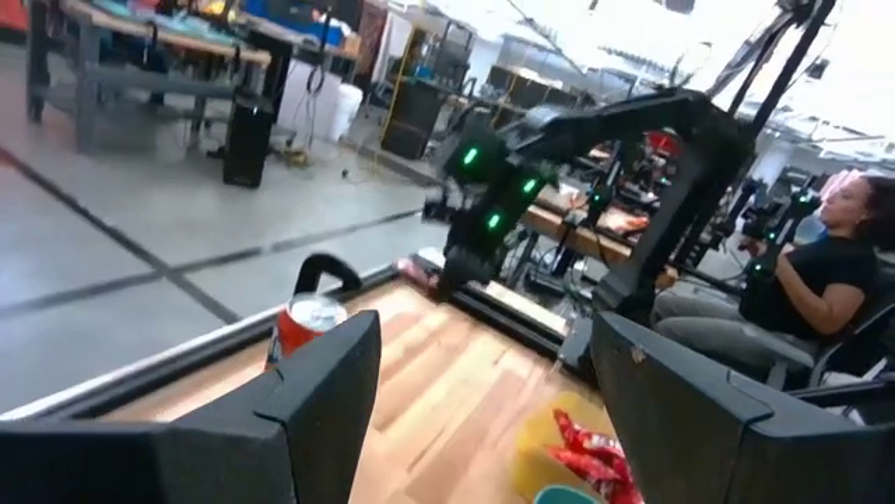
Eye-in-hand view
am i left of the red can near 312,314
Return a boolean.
False
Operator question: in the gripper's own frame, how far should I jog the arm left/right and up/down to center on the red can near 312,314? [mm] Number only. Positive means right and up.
(-136, -135)
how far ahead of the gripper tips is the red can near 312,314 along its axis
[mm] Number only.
271
